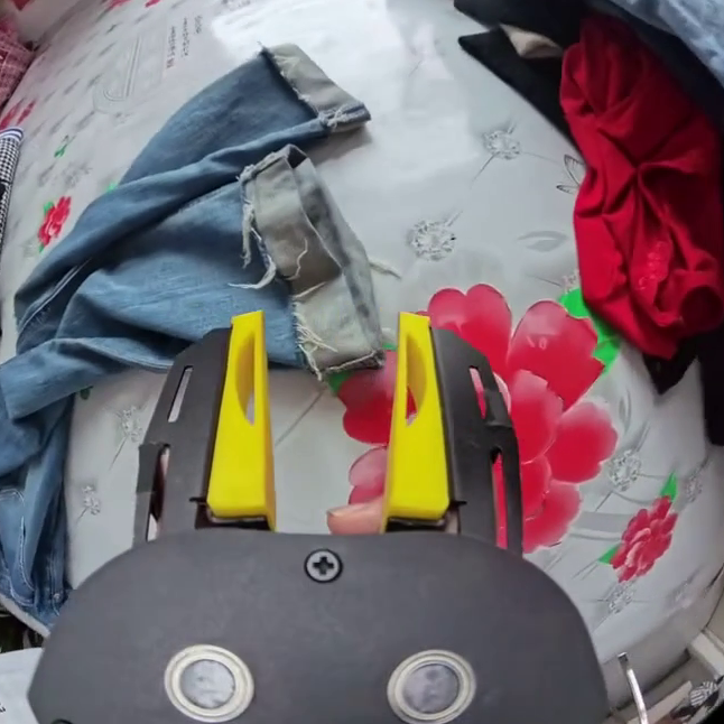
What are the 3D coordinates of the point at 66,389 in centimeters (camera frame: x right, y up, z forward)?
(-25.7, -3.3, 20.1)

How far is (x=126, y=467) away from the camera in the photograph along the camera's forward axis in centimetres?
22.3

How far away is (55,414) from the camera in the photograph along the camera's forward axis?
0.219 m

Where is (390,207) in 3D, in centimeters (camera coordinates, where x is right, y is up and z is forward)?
(2.3, 11.0, 21.2)

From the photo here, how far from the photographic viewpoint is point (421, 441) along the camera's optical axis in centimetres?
7.7

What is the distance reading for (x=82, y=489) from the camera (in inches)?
9.01

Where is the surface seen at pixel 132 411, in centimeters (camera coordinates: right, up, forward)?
(-19.3, -4.8, 22.5)

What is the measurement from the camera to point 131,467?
223mm

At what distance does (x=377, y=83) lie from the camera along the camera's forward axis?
0.719 ft

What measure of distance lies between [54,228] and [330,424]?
1.384 ft

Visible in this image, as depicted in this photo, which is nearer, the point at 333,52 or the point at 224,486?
the point at 224,486

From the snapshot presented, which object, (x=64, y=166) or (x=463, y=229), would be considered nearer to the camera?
(x=463, y=229)

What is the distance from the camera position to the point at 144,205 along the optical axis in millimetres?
194

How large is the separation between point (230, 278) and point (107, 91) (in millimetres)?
463

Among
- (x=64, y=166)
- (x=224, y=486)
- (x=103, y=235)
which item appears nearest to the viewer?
(x=224, y=486)

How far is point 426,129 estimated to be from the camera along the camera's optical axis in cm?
21.2

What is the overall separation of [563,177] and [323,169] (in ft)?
0.640

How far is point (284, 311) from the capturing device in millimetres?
203

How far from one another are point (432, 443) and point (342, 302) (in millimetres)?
133

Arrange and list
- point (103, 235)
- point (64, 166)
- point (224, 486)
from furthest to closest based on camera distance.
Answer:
point (64, 166) → point (103, 235) → point (224, 486)

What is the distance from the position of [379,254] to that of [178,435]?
0.178 metres

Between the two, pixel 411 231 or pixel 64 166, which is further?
pixel 64 166

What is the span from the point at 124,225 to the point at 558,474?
378 millimetres
